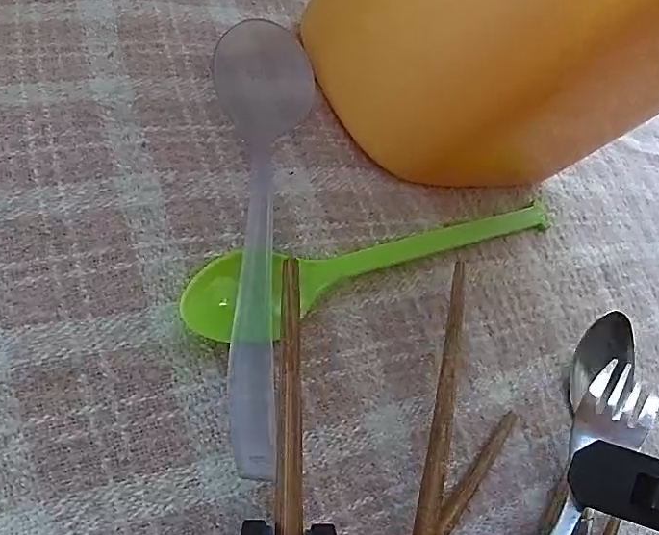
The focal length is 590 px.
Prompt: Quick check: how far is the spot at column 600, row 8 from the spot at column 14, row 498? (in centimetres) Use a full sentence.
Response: The Euclidean distance from the spot at column 600, row 8 to the spot at column 14, row 498 measures 17.9 centimetres.

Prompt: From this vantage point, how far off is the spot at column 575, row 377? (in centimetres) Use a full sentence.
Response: The estimated depth of the spot at column 575, row 377 from the camera is 20.9 centimetres.

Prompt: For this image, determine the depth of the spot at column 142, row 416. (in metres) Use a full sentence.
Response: From where the picture was taken, the spot at column 142, row 416 is about 0.127 metres away.

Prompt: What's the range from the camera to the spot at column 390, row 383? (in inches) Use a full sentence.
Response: The camera is separated from the spot at column 390, row 383 by 6.6 inches.

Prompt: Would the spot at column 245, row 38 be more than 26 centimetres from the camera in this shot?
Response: no

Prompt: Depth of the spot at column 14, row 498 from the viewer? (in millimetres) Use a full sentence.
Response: Seen from the camera, the spot at column 14, row 498 lies at a depth of 104 millimetres.

